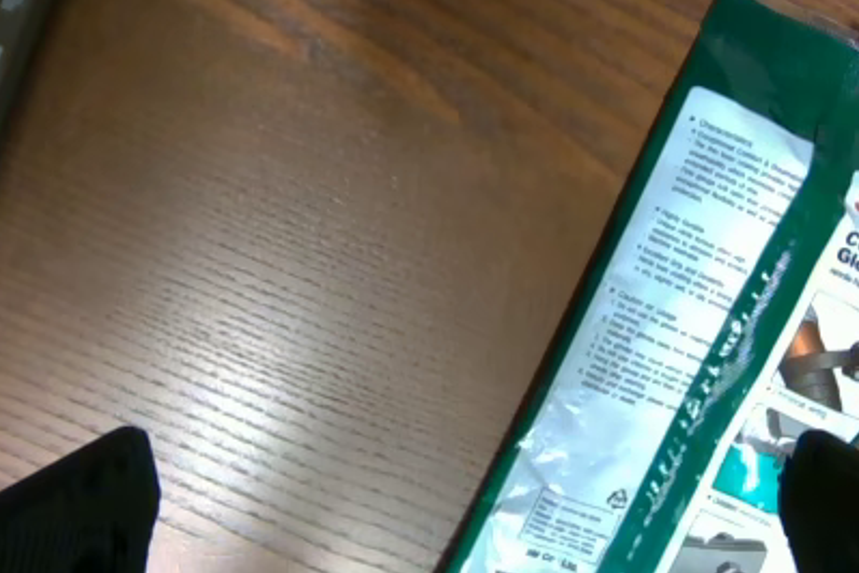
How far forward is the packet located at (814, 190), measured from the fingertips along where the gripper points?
16.8 cm
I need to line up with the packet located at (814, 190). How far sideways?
right: 13.1 cm
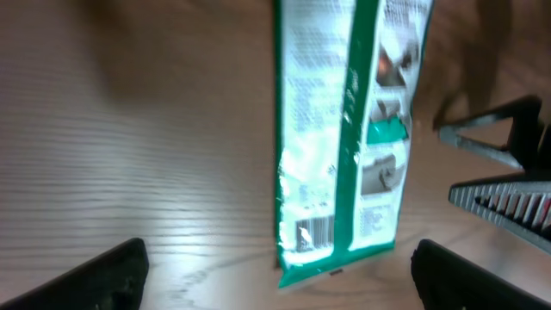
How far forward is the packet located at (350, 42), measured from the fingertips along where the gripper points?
14.8 cm
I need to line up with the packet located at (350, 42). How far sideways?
right: 5.4 cm
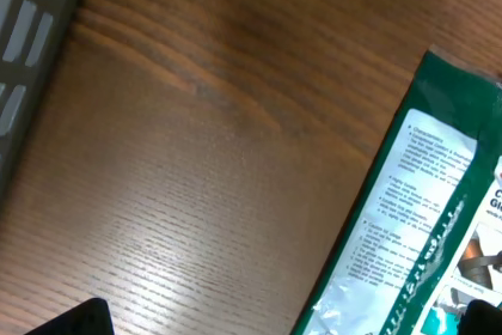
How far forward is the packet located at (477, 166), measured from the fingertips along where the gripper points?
16.7 cm
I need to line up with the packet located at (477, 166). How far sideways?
right: 13.1 cm
